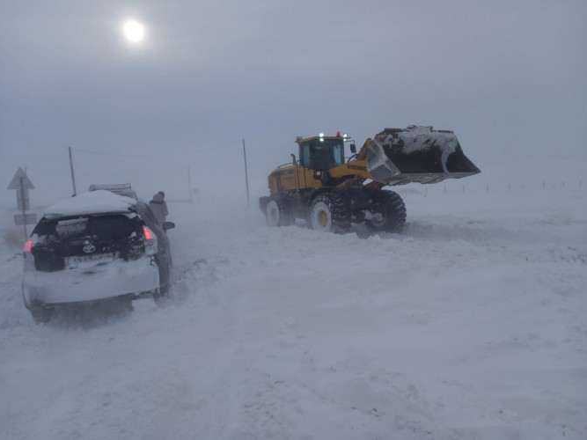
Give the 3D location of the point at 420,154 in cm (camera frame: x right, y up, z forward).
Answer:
(296, 153, 973)

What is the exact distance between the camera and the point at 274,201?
44.3 ft

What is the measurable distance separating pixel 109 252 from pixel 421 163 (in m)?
7.07

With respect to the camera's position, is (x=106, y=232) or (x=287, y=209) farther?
(x=287, y=209)

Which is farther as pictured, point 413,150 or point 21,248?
point 21,248

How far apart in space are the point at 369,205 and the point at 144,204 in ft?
18.4

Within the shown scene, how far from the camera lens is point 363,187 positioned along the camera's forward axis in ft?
36.2

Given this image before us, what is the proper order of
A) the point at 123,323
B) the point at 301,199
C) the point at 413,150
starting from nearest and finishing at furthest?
the point at 123,323 → the point at 413,150 → the point at 301,199

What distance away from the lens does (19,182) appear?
546 inches

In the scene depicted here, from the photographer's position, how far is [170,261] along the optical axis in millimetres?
7505

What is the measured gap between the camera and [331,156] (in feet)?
40.9

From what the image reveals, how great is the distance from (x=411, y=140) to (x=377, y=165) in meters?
1.01

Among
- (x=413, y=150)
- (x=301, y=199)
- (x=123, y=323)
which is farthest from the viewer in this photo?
(x=301, y=199)

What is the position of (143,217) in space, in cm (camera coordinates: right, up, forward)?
(-220, 3, 610)

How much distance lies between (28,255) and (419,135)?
8020mm

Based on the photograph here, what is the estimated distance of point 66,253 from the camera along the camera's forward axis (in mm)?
5371

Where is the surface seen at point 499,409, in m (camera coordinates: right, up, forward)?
(1.46, -1.34, 2.95)

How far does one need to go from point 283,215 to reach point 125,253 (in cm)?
772

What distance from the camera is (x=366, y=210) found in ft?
36.5

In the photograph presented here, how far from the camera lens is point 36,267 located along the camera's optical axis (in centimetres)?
533

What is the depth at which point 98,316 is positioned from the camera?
231 inches

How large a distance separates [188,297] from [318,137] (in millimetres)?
7409

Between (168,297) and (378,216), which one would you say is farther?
(378,216)
